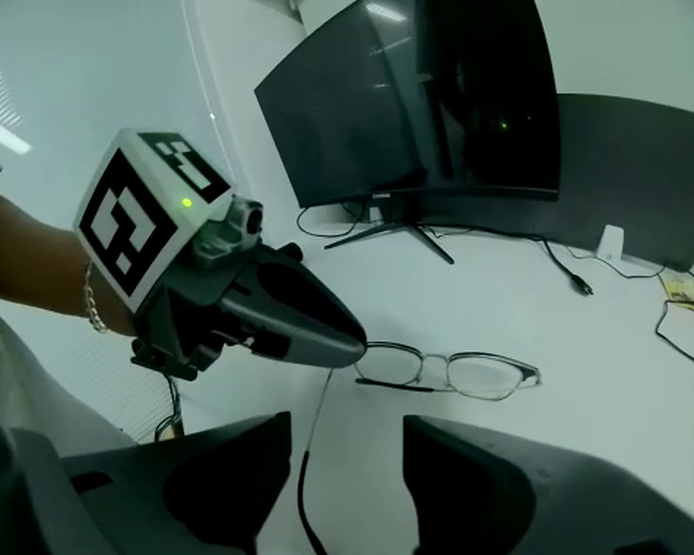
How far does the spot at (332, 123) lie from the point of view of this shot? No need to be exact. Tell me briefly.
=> About 440 mm.
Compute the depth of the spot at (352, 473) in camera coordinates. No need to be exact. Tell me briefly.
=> Around 129 mm.
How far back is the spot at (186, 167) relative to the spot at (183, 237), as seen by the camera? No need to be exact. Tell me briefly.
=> Something like 21 mm.
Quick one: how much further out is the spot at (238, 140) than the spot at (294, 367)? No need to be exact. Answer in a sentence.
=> The spot at (238, 140) is farther by 473 mm.
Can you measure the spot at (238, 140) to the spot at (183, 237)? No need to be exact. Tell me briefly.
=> Best guess: 872 mm.
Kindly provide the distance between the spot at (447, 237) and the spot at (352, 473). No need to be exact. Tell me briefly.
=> approx 463 mm
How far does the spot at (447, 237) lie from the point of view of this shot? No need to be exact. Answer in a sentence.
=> It's roughly 464 mm from the lens.
